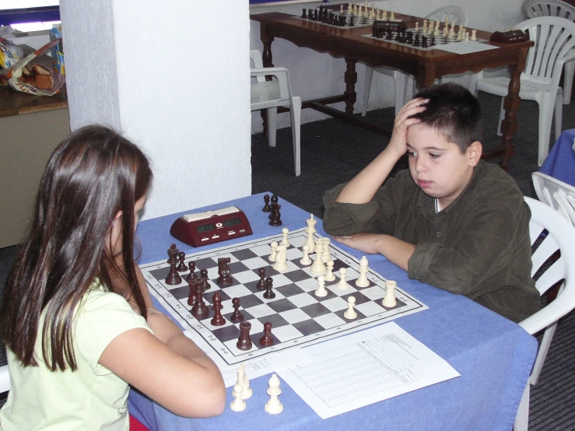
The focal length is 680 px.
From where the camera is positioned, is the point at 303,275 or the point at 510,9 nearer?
the point at 303,275

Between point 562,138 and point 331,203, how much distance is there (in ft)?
4.89

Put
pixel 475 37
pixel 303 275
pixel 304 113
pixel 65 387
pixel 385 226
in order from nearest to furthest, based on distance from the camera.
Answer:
pixel 65 387 → pixel 303 275 → pixel 385 226 → pixel 475 37 → pixel 304 113

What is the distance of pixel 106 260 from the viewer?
1.23m

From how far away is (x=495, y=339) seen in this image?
52.9 inches

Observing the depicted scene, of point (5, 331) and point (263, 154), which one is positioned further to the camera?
point (263, 154)

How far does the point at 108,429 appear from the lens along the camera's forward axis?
4.09 ft

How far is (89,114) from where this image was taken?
225cm

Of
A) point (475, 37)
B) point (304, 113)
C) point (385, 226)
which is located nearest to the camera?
point (385, 226)

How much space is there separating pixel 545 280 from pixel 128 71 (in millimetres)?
1323

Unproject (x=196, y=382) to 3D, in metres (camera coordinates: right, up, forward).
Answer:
(-0.15, -0.27, 1.11)

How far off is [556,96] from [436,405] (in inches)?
159

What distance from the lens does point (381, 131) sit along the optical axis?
15.1 feet

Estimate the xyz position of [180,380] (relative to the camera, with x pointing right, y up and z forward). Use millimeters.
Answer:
(-173, -268, 1107)

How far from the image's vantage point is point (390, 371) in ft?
4.01

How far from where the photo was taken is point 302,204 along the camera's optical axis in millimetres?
3967

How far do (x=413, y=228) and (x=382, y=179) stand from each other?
0.65 feet

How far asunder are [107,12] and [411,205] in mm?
1021

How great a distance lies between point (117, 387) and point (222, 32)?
4.19 feet

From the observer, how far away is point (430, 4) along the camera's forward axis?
5742 millimetres

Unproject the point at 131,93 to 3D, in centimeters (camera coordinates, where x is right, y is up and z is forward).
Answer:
(-47, 36, 204)

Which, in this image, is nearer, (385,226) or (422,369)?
(422,369)

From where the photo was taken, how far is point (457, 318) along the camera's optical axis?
1416 millimetres
